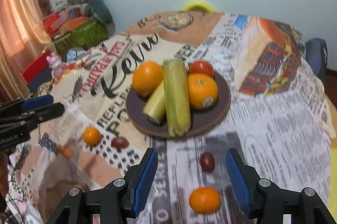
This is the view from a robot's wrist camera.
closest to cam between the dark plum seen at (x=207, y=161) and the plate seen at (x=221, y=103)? The dark plum.
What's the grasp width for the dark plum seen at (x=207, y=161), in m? 0.021 meters.
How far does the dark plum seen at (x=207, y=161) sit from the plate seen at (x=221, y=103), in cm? 10.9 centimeters.
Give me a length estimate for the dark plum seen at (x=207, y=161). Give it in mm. 30 millimeters.
